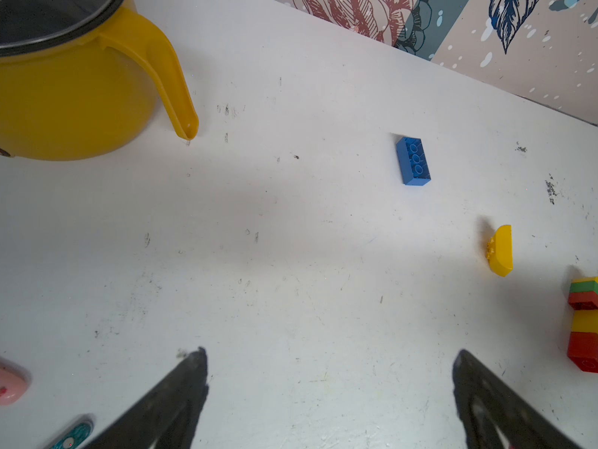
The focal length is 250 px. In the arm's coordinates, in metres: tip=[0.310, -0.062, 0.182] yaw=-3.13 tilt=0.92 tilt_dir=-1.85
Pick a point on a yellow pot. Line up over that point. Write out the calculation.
Yellow pot: at (60, 92)
Going straight down, the gripper lands at: (266, 344)
Error right in the picture ≈ -0.163 m
Error up in the picture ≈ 0.150 m
Picture right, in the arm's axes = (cos(yaw), sin(yaw)) = (cos(-3.13), sin(-3.13)) = (-1.000, -0.012)
Picture up, in the arm's axes = (-sin(yaw), cos(yaw)) = (0.012, -1.000)
Move = error right × picture right + error up × picture up = -0.163 × (-1.000, -0.012) + 0.150 × (0.012, -1.000) = (0.165, -0.148) m
Goal = tip + move = (0.310, -0.062) + (0.165, -0.148) = (0.475, -0.210) m
Distance to move = √(0.165² + (-0.148)²) = 0.222 m
Already lined up (within 0.02 m)? 0.222 ≥ 0.02, so no
